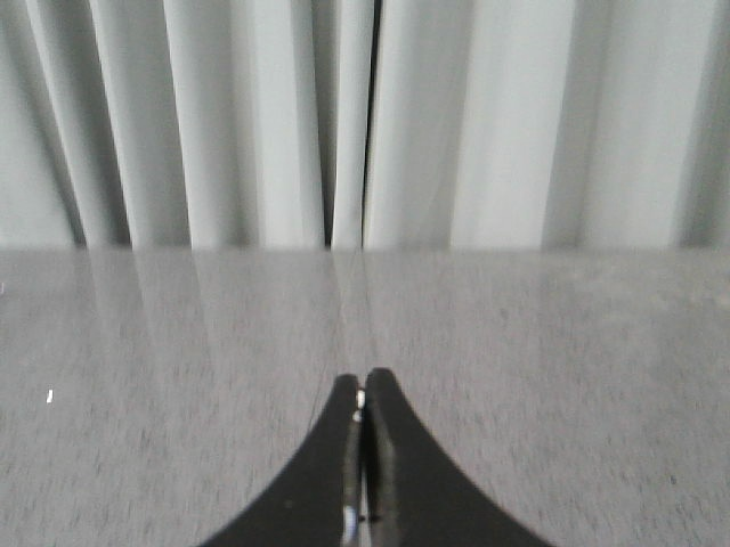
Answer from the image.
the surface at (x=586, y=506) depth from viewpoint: 33.3 cm
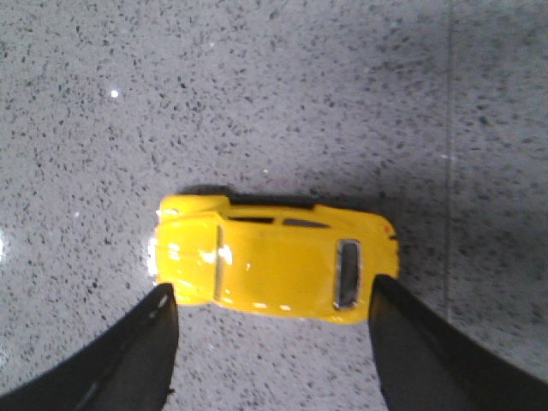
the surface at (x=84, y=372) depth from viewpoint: 7.3 cm
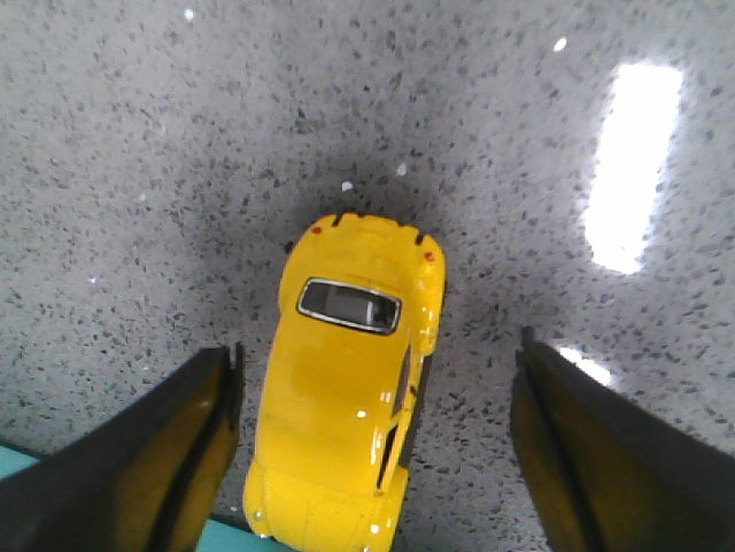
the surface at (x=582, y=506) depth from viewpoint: 8.5 cm
